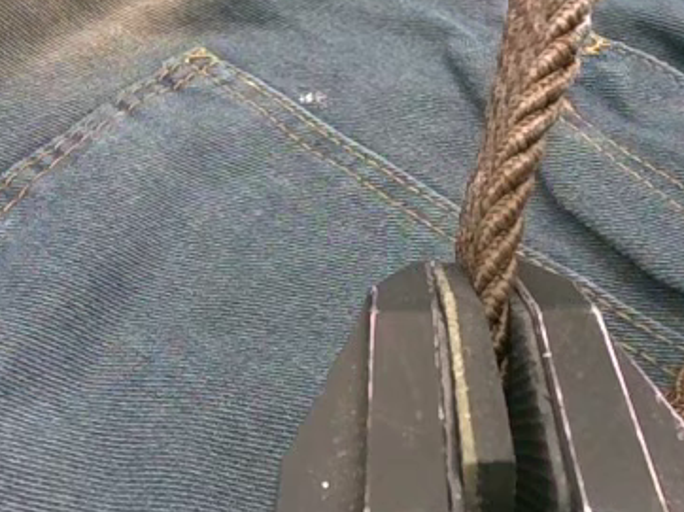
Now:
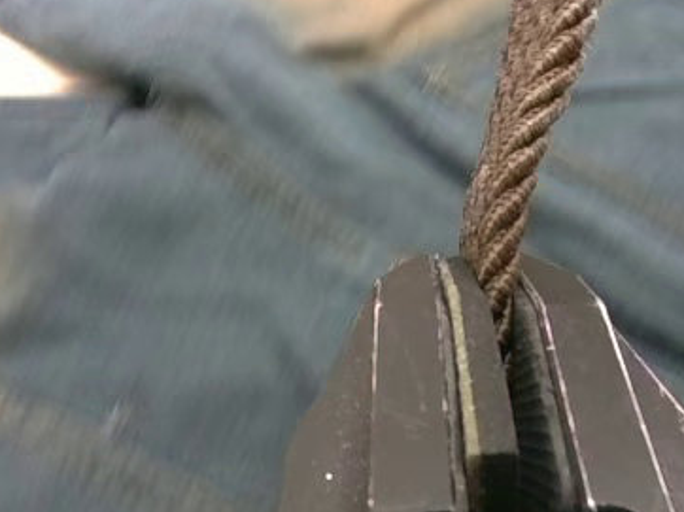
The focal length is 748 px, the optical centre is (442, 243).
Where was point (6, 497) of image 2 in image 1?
[219, 129]
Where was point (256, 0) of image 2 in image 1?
out of view
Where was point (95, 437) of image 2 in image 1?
[295, 99]
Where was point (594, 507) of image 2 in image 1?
on the gripper
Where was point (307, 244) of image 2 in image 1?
out of view
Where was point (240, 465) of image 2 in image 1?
[418, 146]
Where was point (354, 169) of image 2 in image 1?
out of view
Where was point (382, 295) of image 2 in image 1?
on the gripper
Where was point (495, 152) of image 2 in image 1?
on the gripper
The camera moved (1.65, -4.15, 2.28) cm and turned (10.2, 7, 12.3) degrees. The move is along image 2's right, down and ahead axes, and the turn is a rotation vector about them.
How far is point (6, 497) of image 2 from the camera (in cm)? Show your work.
Same point in image 1: (219, 129)
Lens distortion: small
With the camera's turn undone = (219, 129) rotated by (-10.2, -7, -12.3) degrees = (111, 322)
Shift in y = 322 − 497 = -175 px
Pixels from centre = 322 − 243 = 79 px
Depth = (focal length × move down − pixels from centre × move ahead) ÷ shift = (748 × (-4.15) − 79 × 2.28) ÷ (-175) = (-3104.2 − 180.12) ÷ (-175) = -3284.32 ÷ (-175) = 18.8 cm
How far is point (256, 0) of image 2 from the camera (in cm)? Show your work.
Same point in image 1: out of view, so can't triangulate
Depth by eye ≈ 36.9 cm
